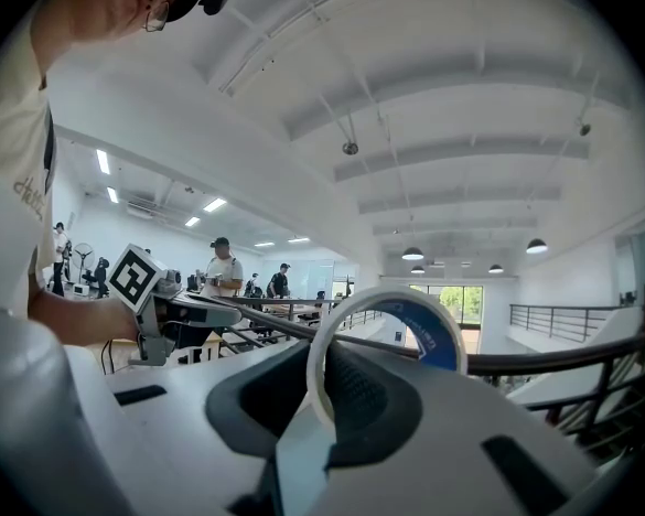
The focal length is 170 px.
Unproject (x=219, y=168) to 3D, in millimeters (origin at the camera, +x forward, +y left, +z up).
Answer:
(1566, 1140, 1014)

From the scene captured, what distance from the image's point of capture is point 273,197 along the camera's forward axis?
88.68 inches

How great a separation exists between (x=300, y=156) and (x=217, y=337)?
2970mm

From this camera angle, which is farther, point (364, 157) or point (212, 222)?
point (212, 222)

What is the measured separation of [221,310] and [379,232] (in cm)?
589.4

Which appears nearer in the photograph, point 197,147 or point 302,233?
point 197,147

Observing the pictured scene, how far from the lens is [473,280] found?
15.179 ft

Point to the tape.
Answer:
(436, 336)

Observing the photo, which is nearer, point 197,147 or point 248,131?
point 197,147

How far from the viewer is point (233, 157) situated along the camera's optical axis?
5.553ft

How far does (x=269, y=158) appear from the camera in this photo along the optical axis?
2173mm

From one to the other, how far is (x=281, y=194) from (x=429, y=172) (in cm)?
305.8

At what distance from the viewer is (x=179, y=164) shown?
1190 mm

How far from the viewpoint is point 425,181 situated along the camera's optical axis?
10.770ft

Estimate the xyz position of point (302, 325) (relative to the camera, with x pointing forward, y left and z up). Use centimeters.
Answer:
(91.3, 11.3, -39.0)

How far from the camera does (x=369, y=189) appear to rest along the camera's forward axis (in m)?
3.961

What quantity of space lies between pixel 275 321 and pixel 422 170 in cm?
382.9

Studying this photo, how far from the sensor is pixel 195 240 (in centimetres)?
560.6
